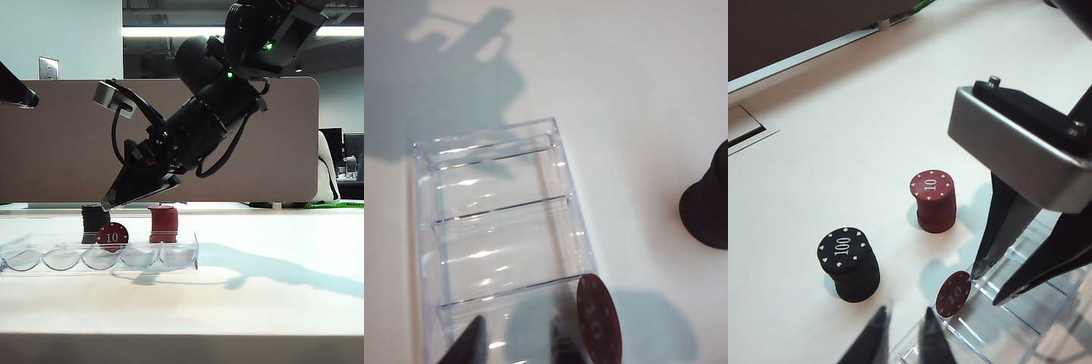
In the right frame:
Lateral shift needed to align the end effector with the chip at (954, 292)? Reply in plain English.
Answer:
The off-center distance of the chip at (954, 292) from the gripper centerline is 0.021 m right.
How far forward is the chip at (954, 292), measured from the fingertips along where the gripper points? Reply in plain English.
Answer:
The along-axis distance from the fingertips to the chip at (954, 292) works out to 0.129 m.
